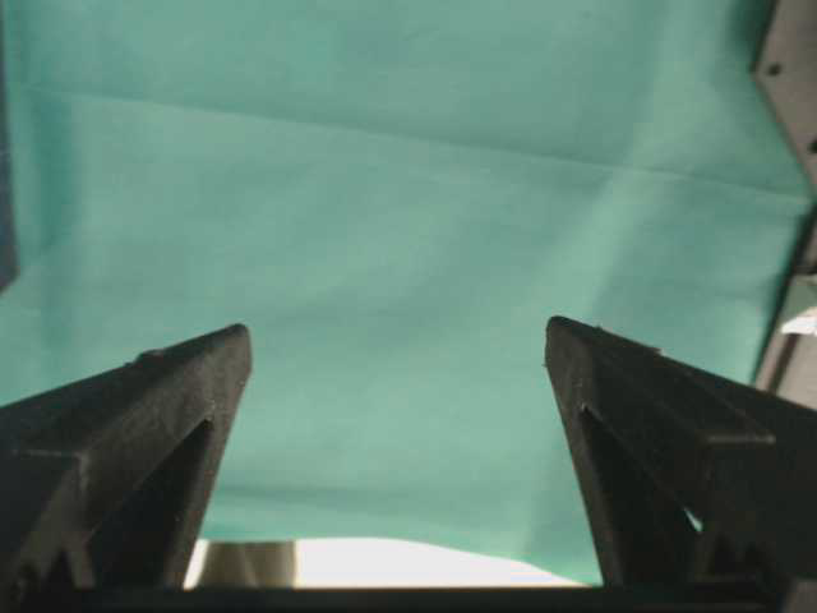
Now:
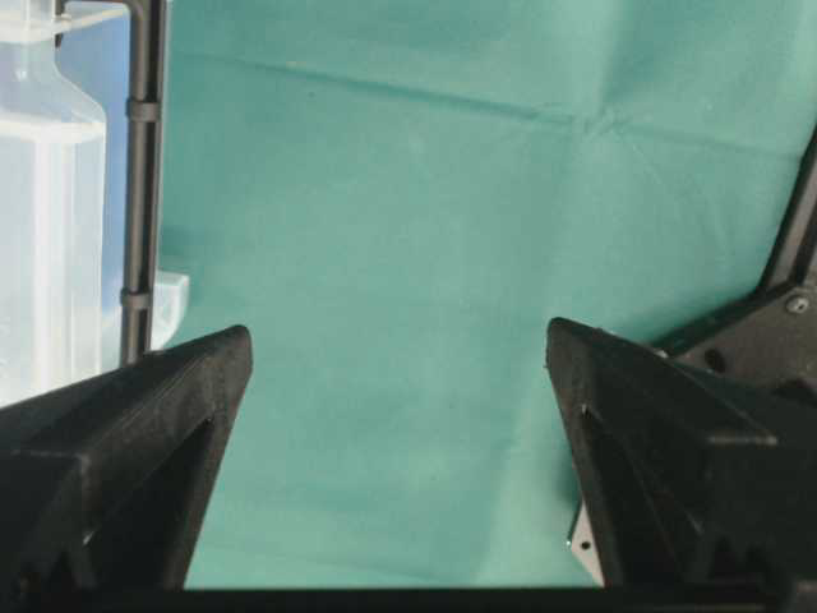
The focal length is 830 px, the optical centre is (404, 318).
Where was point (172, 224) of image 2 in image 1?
out of view
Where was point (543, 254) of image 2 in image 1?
out of view
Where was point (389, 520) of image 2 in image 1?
[522, 79]
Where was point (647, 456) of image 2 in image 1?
on the gripper
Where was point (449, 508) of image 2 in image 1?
[594, 59]
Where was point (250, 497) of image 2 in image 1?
[358, 53]
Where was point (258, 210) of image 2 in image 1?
out of view
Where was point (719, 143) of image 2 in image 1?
out of view
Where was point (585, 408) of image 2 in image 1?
on the gripper
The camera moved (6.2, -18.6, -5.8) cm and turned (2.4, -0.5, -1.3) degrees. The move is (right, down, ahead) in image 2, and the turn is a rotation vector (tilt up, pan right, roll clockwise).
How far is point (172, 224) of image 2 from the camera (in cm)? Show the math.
Same point in image 1: out of view, so can't triangulate
Estimated depth ≈ 36.0 cm
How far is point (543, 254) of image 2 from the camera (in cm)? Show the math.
Same point in image 1: out of view, so can't triangulate
Estimated depth ≈ 35.7 cm
